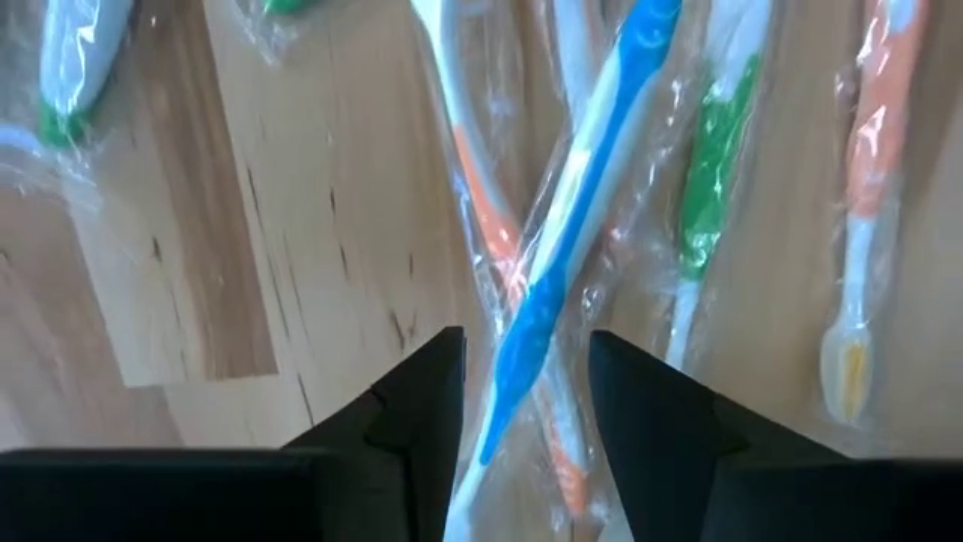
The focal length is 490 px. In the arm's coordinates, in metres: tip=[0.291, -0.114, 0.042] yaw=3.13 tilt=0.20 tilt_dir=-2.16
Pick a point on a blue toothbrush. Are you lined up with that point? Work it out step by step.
Blue toothbrush: pixel (572, 258)
Where the gripper would land: (516, 337)
Offset right in the picture: about 0.015 m
Offset up in the picture: about 0.020 m
Picture right, in the arm's axes = (cos(yaw), sin(yaw)) = (cos(3.13), sin(3.13)) = (-1.000, 0.012)
Picture up, in the arm's axes = (-sin(yaw), cos(yaw)) = (-0.012, -1.000)
Move = offset right * picture right + offset up * picture up = 0.015 * (-1.000, 0.012) + 0.020 * (-0.012, -1.000) = (-0.015, -0.020) m
Goal = tip + move = (0.291, -0.114) + (-0.015, -0.020) = (0.276, -0.134) m
Distance to move = sqrt((-0.015)^2 + (-0.020)^2) = 0.025 m
Lined up (within 0.02 m)? 0.025 >= 0.02, so no
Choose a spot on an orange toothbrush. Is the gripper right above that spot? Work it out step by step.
Orange toothbrush: pixel (480, 204)
Where the gripper would land: (516, 337)
Offset right in the picture: about -0.008 m
Offset up in the picture: about 0.034 m
Picture right, in the arm's axes = (cos(yaw), sin(yaw)) = (cos(3.13), sin(3.13)) = (-1.000, 0.012)
Picture up, in the arm's axes = (-sin(yaw), cos(yaw)) = (-0.012, -1.000)
Move = offset right * picture right + offset up * picture up = -0.008 * (-1.000, 0.012) + 0.034 * (-0.012, -1.000) = (0.008, -0.034) m
Goal = tip + move = (0.291, -0.114) + (0.008, -0.034) = (0.299, -0.148) m
Distance to move = sqrt(0.008^2 + (-0.034)^2) = 0.035 m
Lined up (within 0.02 m)? 0.035 >= 0.02, so no
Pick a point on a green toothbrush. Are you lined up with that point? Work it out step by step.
Green toothbrush: pixel (704, 190)
Where the gripper would land: (516, 337)
Offset right in the picture: about 0.056 m
Offset up in the picture: about 0.037 m
Picture right, in the arm's axes = (cos(yaw), sin(yaw)) = (cos(3.13), sin(3.13)) = (-1.000, 0.012)
Picture up, in the arm's axes = (-sin(yaw), cos(yaw)) = (-0.012, -1.000)
Move = offset right * picture right + offset up * picture up = 0.056 * (-1.000, 0.012) + 0.037 * (-0.012, -1.000) = (-0.056, -0.036) m
Goal = tip + move = (0.291, -0.114) + (-0.056, -0.036) = (0.235, -0.150) m
Distance to move = sqrt((-0.056)^2 + (-0.036)^2) = 0.067 m
Lined up (within 0.02 m)? 0.067 >= 0.02, so no
